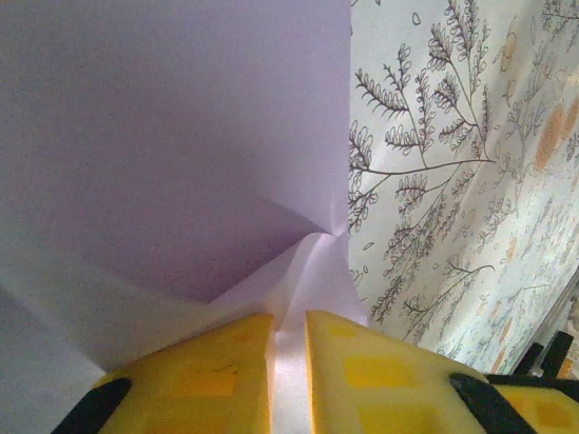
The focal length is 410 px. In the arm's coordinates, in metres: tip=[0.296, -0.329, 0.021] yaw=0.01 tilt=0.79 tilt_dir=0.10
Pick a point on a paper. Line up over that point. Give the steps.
Paper: at (141, 140)
Spot straight below the gripper: (282, 327)
Offset right in the image ≈ -0.026 m
Offset up in the image ≈ 0.051 m
Image right, in the arm's axes = (cos(yaw), sin(yaw)) = (cos(0.01), sin(0.01)) = (1.000, 0.010)
Image up, in the arm's axes = (-sin(yaw), cos(yaw)) = (-0.010, 1.000)
Move = offset right · image right + offset up · image up = -0.026 · (1.000, 0.010) + 0.051 · (-0.010, 1.000) = (-0.027, 0.051) m
Target = tip + move = (0.296, -0.329) + (-0.027, 0.051) = (0.269, -0.278) m
Distance to move = √((-0.027)² + 0.051²) = 0.058 m
Already lined up (within 0.02 m)? 0.058 ≥ 0.02, so no
